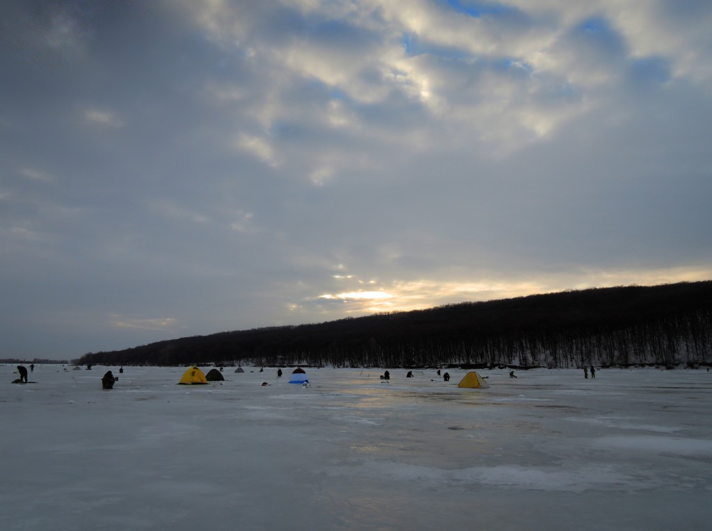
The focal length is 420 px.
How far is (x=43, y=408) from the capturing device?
1508cm

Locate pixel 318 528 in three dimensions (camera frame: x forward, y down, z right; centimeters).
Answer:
(440, 276, -40)

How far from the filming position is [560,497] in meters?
5.42

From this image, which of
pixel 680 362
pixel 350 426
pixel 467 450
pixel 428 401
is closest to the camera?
pixel 467 450

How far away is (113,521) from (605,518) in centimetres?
544

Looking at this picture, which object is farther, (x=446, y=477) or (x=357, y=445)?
(x=357, y=445)

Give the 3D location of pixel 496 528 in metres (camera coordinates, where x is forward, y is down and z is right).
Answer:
(4.42, 2.77, 1.47)

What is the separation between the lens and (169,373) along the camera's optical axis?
61.3 metres

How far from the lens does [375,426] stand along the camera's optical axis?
11602 mm

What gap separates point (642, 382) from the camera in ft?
118

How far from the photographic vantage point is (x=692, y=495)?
18.3ft

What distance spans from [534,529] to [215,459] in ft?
18.1

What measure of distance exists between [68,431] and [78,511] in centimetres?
659

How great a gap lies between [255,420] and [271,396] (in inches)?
359

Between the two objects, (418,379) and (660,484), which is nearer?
(660,484)

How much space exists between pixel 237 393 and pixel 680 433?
19594mm

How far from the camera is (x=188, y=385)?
29.8 m

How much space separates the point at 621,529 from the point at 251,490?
445 cm

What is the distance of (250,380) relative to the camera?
39.7 meters

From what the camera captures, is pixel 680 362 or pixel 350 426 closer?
pixel 350 426

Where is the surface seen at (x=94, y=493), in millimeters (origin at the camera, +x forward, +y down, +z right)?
(5539, 3013, -3444)

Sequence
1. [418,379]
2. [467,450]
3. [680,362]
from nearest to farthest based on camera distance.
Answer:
1. [467,450]
2. [418,379]
3. [680,362]

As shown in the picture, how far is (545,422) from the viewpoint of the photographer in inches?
480
